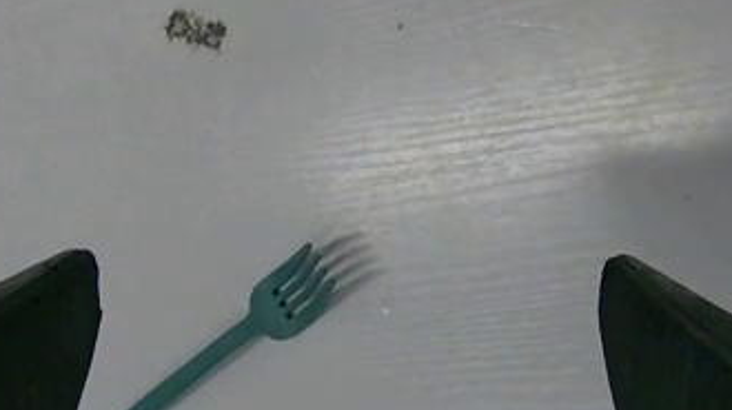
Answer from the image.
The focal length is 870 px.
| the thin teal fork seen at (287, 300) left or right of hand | left |
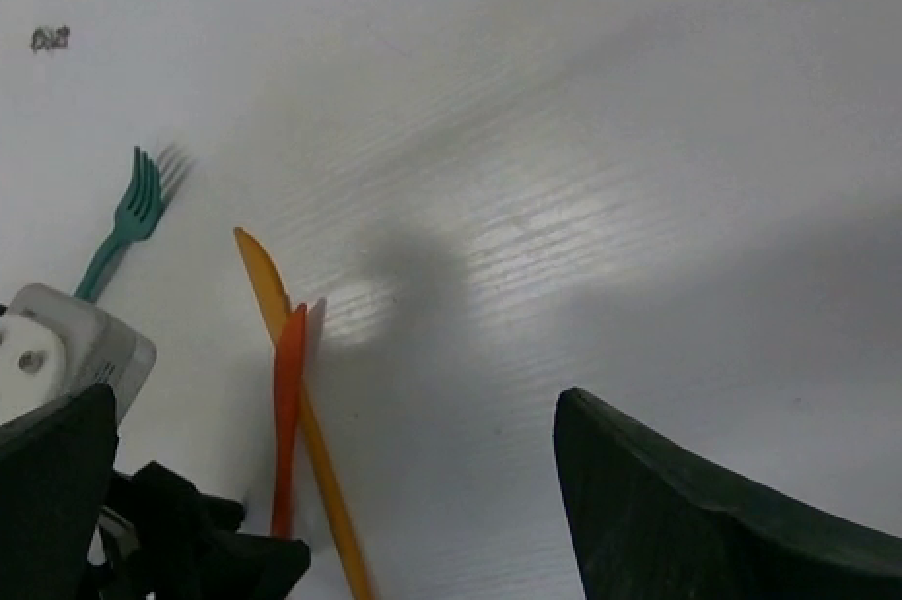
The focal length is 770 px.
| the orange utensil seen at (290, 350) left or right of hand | left |
